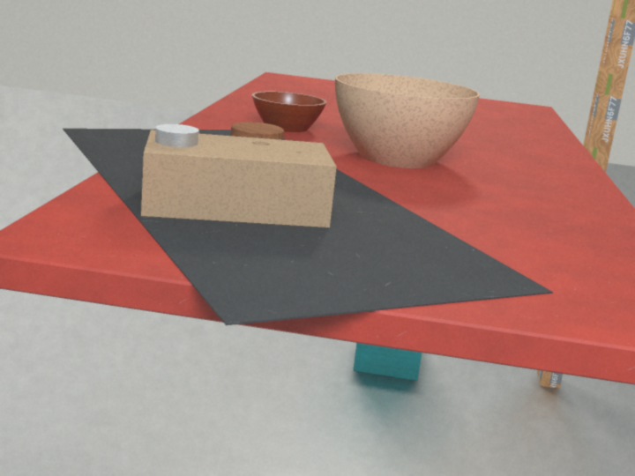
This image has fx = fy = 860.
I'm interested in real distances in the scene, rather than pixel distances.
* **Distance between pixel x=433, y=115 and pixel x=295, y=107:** 23.5 centimetres
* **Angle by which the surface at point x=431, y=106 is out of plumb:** 5°
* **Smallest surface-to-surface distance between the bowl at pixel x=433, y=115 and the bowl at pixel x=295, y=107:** 6.1 centimetres
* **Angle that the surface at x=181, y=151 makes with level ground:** 2°
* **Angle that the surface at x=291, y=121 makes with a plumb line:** 32°
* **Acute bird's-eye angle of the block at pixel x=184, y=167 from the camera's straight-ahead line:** 81°
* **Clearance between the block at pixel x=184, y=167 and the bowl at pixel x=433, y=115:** 16.9 centimetres
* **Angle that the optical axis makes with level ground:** 18°
